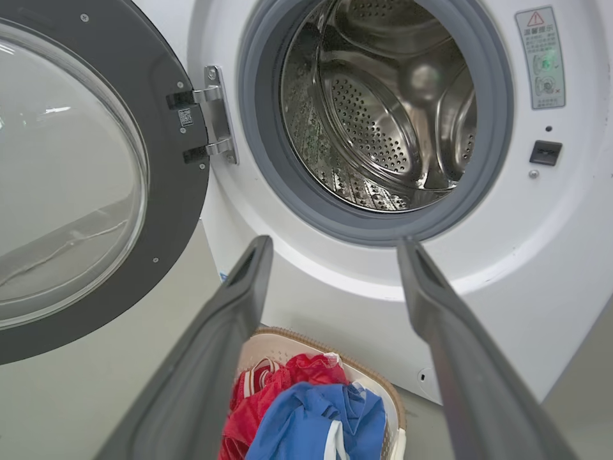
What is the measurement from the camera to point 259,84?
0.42 m

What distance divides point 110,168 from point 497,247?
47.1 centimetres

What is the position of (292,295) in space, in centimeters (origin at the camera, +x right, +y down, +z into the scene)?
(-2.5, 11.9, 58.0)

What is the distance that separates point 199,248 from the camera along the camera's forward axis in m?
1.03

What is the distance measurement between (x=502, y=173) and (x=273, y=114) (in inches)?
12.62

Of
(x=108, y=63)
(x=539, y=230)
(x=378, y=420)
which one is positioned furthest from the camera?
(x=378, y=420)

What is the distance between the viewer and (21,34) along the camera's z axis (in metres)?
0.31

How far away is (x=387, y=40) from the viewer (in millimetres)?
635

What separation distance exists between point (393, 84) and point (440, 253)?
451 millimetres

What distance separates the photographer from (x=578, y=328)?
1.057 feet

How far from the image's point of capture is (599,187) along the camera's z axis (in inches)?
9.78

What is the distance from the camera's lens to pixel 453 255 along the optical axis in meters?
0.38

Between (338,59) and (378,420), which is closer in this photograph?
(378,420)

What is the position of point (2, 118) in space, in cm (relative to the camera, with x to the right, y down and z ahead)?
(-31.1, -11.4, 33.0)

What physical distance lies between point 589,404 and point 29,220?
2.985 ft

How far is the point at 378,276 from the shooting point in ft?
1.52

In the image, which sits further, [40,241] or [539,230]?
[40,241]

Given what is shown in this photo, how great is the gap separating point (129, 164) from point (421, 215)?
1.224ft

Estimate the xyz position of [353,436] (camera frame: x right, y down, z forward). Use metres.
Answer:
(0.065, 0.288, 0.434)

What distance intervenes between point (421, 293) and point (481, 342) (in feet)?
0.07

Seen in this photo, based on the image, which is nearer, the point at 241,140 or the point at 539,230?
the point at 539,230

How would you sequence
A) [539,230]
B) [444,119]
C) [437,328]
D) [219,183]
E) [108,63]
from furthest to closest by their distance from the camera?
[444,119] > [219,183] > [108,63] > [539,230] > [437,328]

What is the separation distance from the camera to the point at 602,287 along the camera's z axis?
0.29 m
